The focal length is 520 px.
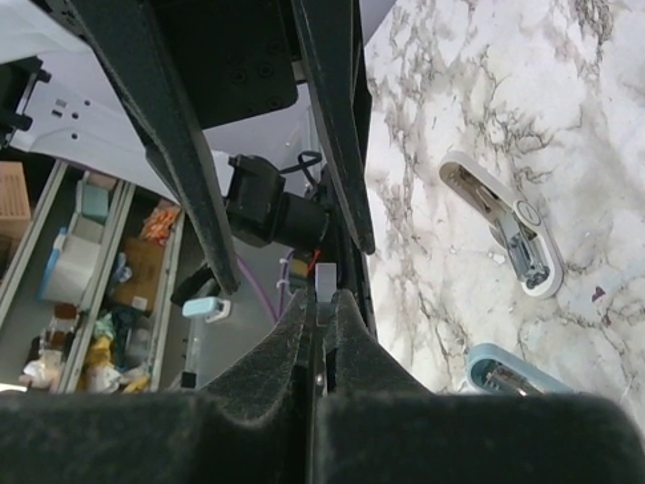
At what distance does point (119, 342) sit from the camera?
2.285 meters

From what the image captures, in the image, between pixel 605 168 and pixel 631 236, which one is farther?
pixel 605 168

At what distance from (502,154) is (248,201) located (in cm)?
27.5

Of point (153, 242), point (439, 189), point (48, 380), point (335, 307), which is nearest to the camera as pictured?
point (335, 307)

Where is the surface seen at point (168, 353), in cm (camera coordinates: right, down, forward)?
(-68.1, 49.2, 235.6)

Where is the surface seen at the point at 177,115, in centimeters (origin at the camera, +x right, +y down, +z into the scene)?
(-3.9, -3.4, 14.1)

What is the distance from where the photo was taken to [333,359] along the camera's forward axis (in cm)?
9.2

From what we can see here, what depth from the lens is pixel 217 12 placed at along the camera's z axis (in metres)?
0.167

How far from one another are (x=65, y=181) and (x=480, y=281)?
2808mm

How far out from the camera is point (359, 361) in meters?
0.091

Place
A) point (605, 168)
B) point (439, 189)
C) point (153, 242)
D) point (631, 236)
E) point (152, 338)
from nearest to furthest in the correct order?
point (631, 236), point (605, 168), point (439, 189), point (152, 338), point (153, 242)

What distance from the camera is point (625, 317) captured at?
27.4 centimetres

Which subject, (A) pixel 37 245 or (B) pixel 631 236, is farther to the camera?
(A) pixel 37 245

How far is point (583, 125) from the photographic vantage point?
0.338 meters

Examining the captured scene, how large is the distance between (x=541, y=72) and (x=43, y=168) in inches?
108.28

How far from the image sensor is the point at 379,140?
0.599 metres

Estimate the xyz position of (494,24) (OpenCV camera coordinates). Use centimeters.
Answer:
(15.7, -19.9, 46.3)

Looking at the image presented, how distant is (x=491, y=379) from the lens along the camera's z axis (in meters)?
0.266

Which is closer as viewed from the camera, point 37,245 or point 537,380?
point 537,380

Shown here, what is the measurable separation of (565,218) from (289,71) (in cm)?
22.6

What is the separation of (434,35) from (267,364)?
0.545m

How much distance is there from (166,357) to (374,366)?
240.3 centimetres

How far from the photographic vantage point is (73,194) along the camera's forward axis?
2.757 m
